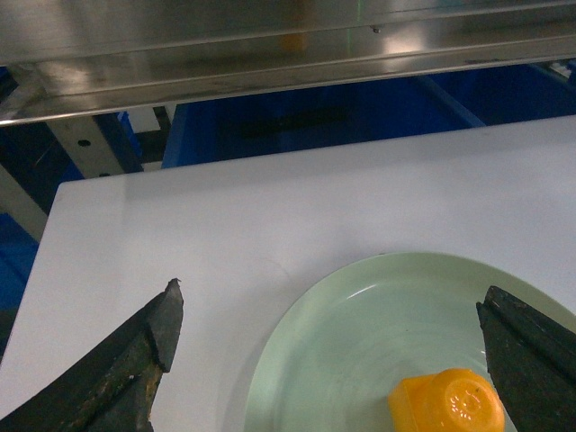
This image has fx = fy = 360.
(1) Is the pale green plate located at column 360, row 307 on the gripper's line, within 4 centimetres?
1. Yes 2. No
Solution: 2
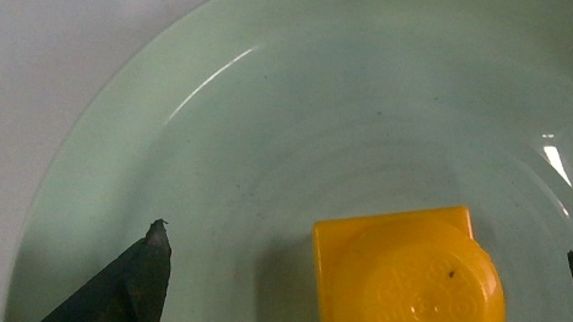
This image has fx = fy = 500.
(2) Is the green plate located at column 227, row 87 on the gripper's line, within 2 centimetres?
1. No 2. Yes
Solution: 1
